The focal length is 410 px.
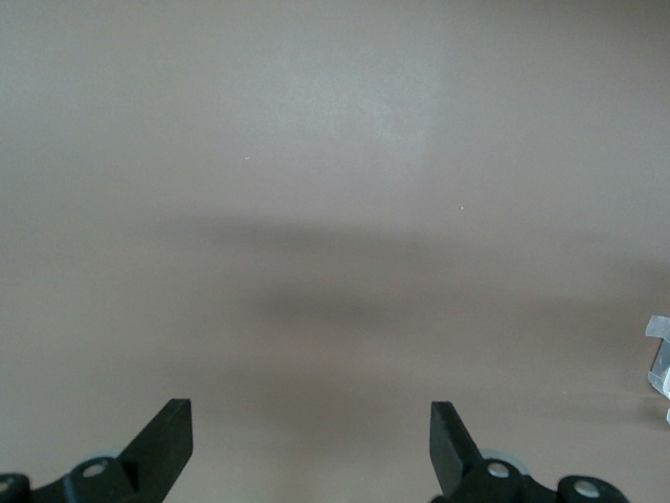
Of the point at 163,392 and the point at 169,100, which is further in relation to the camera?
the point at 163,392

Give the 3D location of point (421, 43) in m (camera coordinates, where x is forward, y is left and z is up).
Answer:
(0.471, -0.097, 0.248)

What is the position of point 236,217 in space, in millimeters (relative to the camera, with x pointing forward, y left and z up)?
(516, 130, 49)

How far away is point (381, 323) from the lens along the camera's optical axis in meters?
0.549

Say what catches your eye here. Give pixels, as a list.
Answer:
- box (660, 357)

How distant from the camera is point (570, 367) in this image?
0.567 metres

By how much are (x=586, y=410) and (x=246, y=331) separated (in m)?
0.500

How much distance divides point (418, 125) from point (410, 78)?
0.180 feet

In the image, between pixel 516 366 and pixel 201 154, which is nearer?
pixel 201 154

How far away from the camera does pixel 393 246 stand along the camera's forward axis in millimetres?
526

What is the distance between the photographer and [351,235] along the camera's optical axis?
1.713 ft

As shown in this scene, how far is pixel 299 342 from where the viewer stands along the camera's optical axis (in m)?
0.554

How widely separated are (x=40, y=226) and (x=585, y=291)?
2.366 ft

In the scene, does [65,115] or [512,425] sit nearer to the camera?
[65,115]

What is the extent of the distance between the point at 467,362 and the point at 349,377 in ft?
0.545

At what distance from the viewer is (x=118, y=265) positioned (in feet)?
1.733

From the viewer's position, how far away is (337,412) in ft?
1.900

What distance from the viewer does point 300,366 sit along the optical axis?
1.846ft
